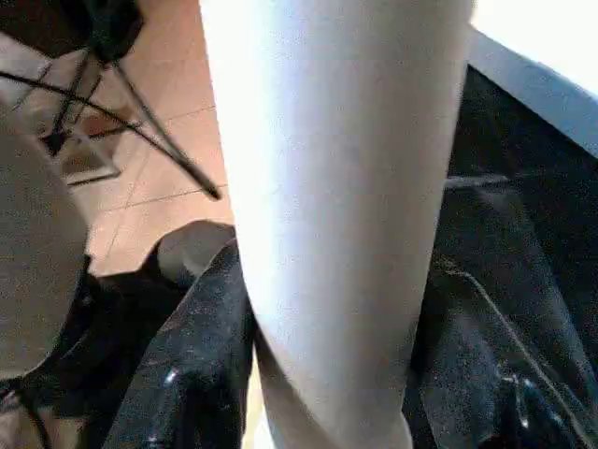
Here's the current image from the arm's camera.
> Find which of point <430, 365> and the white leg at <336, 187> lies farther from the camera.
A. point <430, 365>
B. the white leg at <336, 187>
A
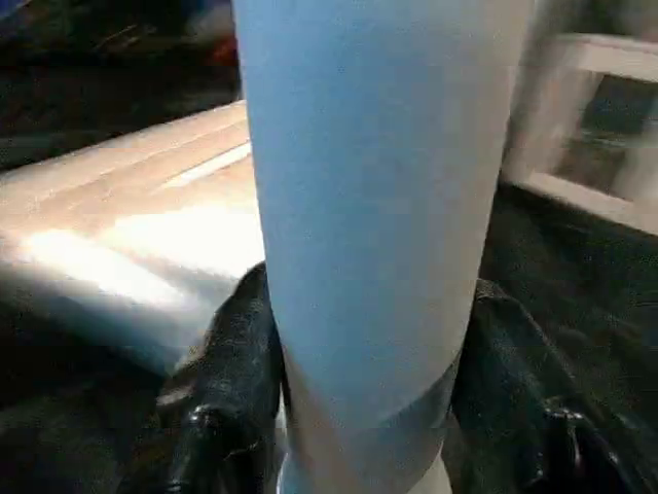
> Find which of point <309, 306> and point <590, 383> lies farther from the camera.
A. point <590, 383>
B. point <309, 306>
A
